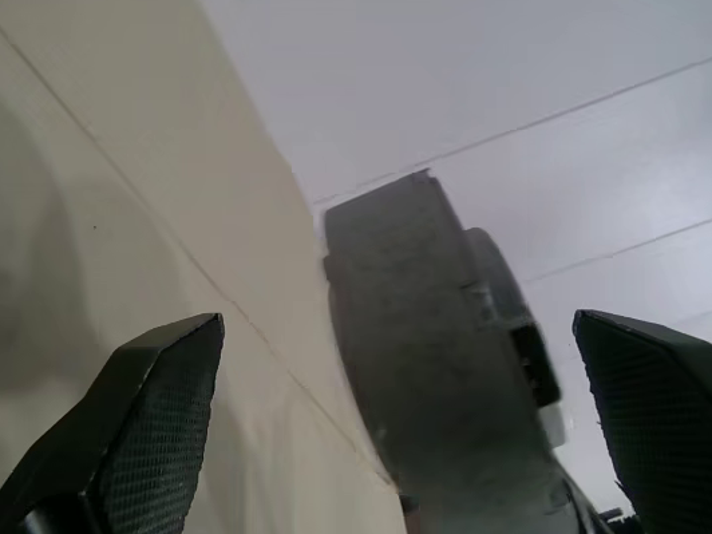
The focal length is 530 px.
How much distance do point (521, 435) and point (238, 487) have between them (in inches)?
8.41

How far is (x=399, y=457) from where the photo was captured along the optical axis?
9.2 cm

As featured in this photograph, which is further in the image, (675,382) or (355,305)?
(355,305)

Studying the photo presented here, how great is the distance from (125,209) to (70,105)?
5.1 centimetres

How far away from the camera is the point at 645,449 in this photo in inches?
3.15

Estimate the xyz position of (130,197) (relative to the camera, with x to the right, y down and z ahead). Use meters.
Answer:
(-0.111, -0.034, 0.258)

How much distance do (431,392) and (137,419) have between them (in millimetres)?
48

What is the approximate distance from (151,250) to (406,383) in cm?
20.5

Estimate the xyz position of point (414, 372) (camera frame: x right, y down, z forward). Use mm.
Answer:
(10, 18, 91)

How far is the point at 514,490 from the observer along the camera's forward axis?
3.62 inches

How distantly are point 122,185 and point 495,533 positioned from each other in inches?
8.99

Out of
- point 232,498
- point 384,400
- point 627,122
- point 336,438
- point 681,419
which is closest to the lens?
point 681,419

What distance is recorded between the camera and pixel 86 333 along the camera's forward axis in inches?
7.38

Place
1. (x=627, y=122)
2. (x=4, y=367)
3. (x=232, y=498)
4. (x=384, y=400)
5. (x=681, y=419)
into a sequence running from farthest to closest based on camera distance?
(x=627, y=122)
(x=232, y=498)
(x=4, y=367)
(x=384, y=400)
(x=681, y=419)

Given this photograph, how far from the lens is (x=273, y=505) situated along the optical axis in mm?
297

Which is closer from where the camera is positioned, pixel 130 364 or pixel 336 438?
pixel 130 364

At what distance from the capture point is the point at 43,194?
193mm

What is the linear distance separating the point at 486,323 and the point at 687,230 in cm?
90.5

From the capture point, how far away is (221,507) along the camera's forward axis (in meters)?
0.239

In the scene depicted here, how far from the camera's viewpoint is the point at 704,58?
0.674 meters

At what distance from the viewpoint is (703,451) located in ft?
0.219

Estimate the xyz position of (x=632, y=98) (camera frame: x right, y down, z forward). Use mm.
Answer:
(362, -222, 688)

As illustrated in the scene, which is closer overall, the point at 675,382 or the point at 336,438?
the point at 675,382
